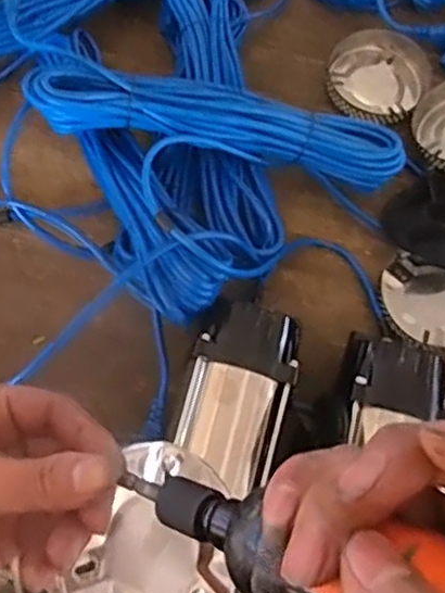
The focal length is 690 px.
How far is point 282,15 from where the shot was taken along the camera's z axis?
796 mm

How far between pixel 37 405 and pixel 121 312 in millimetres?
347

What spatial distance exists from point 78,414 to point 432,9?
68.5cm

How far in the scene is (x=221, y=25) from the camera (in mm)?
696

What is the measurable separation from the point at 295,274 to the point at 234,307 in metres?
0.123

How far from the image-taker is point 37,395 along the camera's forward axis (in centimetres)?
31.2

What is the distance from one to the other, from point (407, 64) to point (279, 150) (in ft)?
0.747

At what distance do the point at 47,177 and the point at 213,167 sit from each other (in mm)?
189

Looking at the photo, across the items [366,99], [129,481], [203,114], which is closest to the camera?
[129,481]

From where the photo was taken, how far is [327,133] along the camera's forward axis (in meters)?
0.654

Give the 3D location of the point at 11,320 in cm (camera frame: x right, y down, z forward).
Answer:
(-20.7, 2.4, 66.4)

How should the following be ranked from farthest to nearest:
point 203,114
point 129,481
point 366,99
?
point 366,99 > point 203,114 > point 129,481

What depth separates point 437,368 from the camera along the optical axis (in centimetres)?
58.5

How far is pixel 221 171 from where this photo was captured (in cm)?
67.5

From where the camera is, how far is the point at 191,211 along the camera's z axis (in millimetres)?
672

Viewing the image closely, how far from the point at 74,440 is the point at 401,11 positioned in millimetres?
703

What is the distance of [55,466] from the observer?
0.923 ft

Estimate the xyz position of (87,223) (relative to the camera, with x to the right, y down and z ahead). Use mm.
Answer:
(-138, -75, 690)

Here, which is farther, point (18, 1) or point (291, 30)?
point (291, 30)

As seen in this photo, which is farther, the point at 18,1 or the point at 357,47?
the point at 357,47

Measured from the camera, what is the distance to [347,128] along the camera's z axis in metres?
0.659

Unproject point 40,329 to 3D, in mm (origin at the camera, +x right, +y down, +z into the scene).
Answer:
(-178, 32, 664)

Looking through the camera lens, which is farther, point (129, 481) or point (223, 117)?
point (223, 117)
